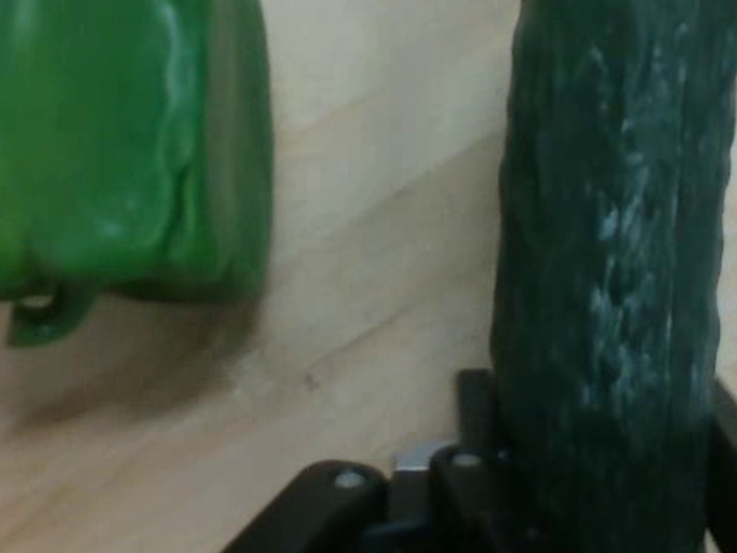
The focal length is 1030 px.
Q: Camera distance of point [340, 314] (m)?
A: around 0.206 m
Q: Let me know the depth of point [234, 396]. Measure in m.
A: around 0.207 m
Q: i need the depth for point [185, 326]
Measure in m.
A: around 0.208 m
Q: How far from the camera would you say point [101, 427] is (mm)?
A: around 209 mm
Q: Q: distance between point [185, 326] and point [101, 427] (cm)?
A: around 2.6 cm
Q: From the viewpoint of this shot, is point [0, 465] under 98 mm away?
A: no
